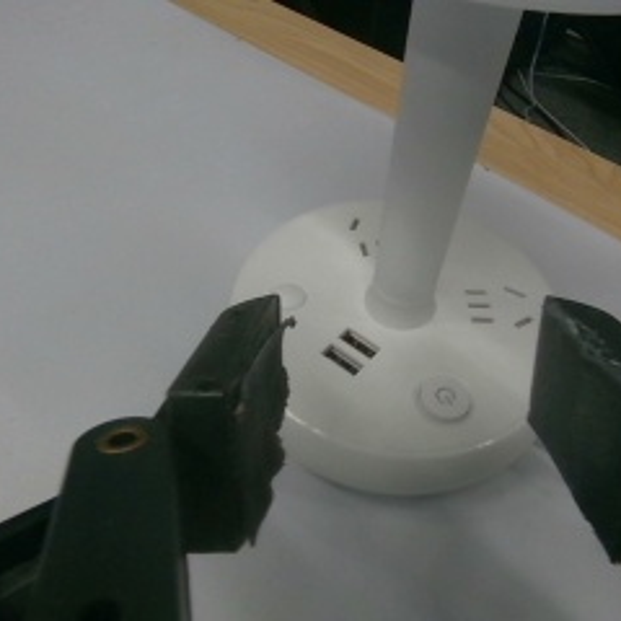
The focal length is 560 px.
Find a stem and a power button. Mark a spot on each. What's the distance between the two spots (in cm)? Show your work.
Stem: at (435, 156), depth ≈ 13.8 cm
Power button: at (441, 397), depth ≈ 16.9 cm
Gap in the image plane ≈ 6.4 cm
Depth gap = 16.9 − 13.8 = 3.1 cm
Straight-line distance = √(gap in the image plane² + depth gap²) = √(6.4² + 3.1²) = 7.1 cm
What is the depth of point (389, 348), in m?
0.179
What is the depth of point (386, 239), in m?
0.165
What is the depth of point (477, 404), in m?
0.168
